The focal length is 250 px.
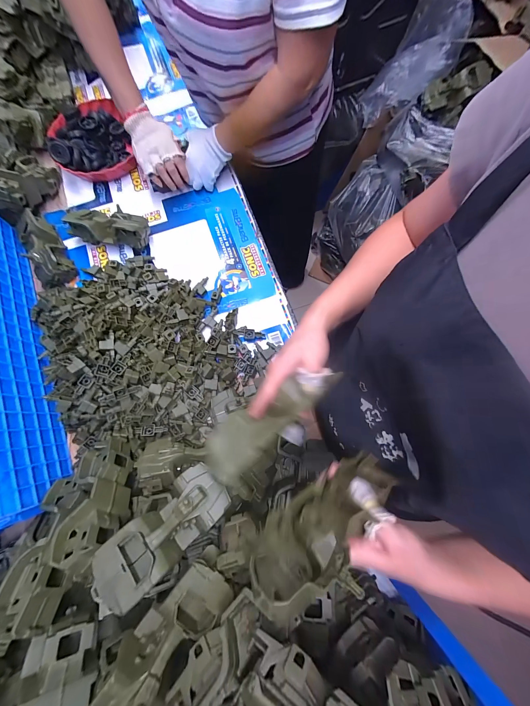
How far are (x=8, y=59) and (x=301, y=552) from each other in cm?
118.8

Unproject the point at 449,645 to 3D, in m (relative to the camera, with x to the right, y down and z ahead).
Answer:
(0.188, 0.298, 0.256)

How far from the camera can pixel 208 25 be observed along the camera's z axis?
0.369m

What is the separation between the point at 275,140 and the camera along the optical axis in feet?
1.935

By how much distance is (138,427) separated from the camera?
1.524 ft

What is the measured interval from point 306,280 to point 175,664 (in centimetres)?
134.7

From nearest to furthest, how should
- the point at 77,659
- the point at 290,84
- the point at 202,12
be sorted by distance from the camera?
the point at 77,659, the point at 202,12, the point at 290,84

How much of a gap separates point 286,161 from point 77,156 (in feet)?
1.684

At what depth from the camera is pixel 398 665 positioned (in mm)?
264

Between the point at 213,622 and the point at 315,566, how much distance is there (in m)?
0.221

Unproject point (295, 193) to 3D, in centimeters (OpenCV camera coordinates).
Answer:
(16.0, -82.6, 130.3)

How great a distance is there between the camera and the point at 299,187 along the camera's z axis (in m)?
1.269

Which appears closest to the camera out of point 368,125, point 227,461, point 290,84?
point 227,461

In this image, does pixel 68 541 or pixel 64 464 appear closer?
pixel 68 541

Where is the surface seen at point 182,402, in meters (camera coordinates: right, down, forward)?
(-0.159, 0.096, 0.484)

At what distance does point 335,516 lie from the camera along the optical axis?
0.233m

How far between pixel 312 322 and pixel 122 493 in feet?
1.296

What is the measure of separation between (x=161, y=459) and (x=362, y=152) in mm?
1438

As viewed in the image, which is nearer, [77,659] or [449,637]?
[449,637]

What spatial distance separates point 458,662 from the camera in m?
0.242

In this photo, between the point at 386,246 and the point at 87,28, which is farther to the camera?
the point at 87,28

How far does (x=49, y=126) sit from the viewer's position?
0.653 m

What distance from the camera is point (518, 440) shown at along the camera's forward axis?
14.3cm
